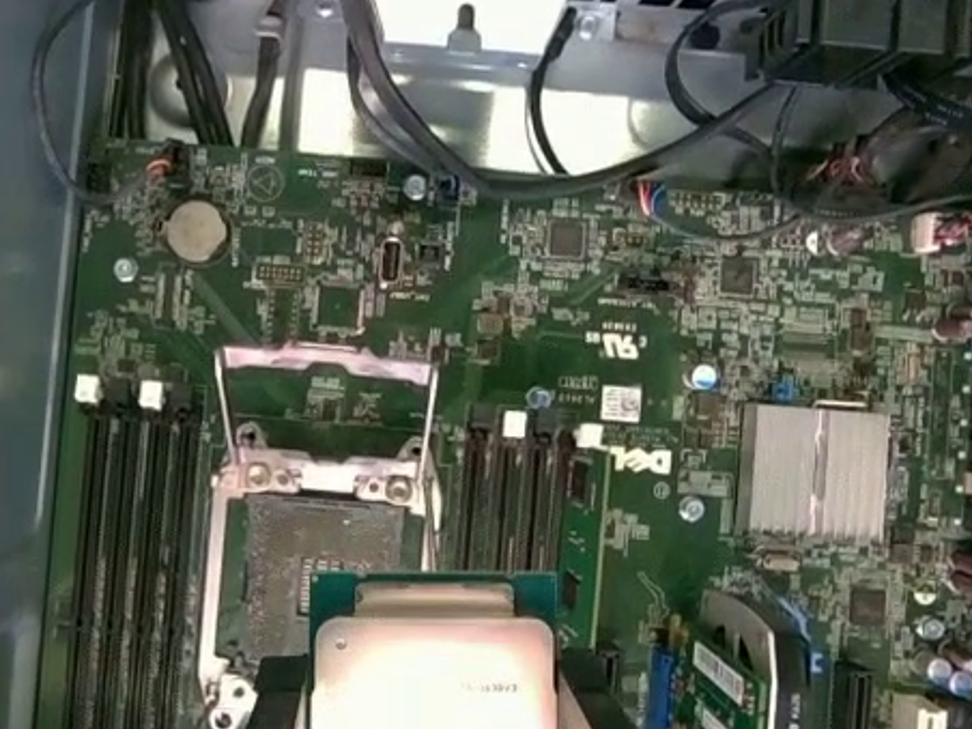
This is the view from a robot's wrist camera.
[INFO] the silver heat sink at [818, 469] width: 1.8 inches
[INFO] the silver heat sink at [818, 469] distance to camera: 10.8 inches
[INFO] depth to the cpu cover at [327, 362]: 11.2 inches
